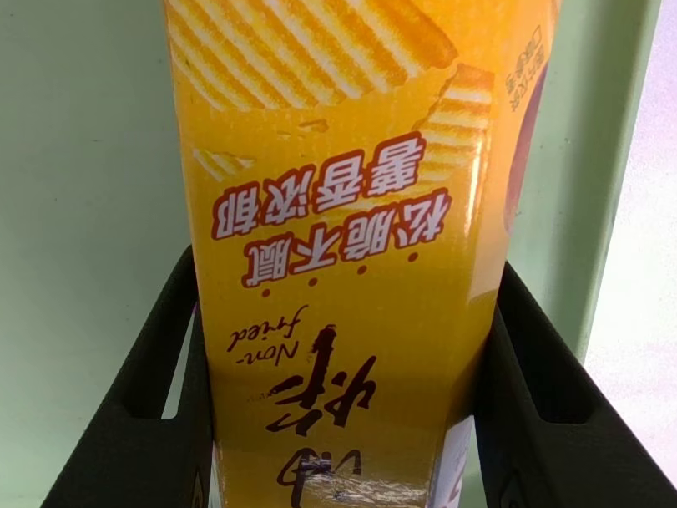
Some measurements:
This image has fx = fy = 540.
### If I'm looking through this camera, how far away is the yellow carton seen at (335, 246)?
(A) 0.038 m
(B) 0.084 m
(B)

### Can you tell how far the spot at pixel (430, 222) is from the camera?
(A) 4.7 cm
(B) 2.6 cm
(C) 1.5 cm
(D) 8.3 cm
(D)

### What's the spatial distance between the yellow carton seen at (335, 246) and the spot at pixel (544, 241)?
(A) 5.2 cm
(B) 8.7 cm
(B)

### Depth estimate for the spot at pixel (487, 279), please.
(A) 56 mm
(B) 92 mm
(B)

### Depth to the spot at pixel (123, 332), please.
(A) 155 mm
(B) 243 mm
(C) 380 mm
(A)

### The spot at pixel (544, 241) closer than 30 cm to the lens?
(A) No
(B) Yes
(B)

